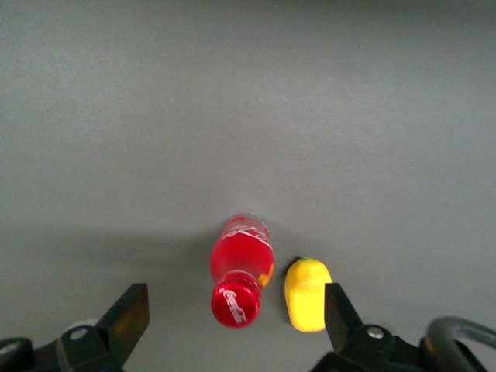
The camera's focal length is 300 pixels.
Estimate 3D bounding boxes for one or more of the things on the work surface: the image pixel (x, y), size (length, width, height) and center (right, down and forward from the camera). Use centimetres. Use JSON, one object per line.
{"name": "red bottle", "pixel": [242, 262], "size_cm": [4.5, 3.7, 18.7], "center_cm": [-0.3, 5.2, 25.1]}

